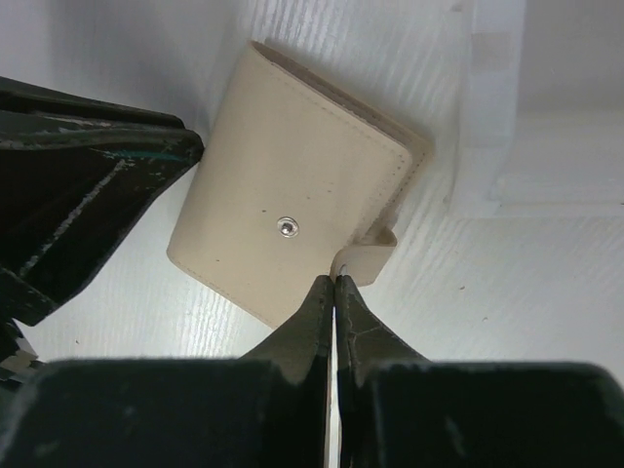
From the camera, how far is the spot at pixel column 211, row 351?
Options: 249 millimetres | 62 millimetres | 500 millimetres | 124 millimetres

249 millimetres

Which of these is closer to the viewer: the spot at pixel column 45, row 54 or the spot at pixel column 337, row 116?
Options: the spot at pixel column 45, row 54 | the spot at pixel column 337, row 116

the spot at pixel column 337, row 116

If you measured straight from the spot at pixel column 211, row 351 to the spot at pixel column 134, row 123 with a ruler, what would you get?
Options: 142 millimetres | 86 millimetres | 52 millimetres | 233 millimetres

142 millimetres

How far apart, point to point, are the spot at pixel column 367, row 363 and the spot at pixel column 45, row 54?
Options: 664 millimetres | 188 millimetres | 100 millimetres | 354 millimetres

188 millimetres

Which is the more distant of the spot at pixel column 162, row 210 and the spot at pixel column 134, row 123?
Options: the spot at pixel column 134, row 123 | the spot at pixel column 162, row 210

the spot at pixel column 162, row 210

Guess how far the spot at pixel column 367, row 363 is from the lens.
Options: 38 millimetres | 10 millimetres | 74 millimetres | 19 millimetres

74 millimetres

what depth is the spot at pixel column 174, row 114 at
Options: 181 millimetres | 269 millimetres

181 millimetres

